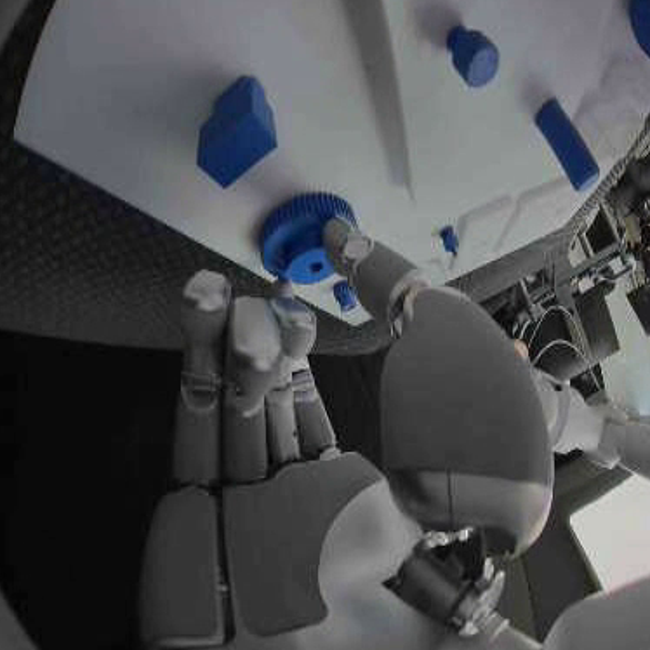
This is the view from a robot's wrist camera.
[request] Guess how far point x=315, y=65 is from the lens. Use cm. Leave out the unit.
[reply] 6.0
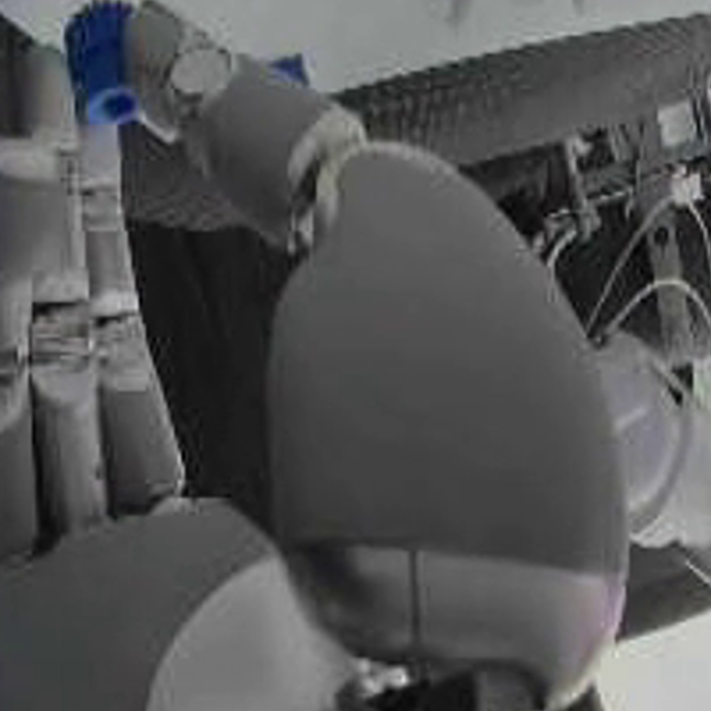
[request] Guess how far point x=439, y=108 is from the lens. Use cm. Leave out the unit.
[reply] 34.9
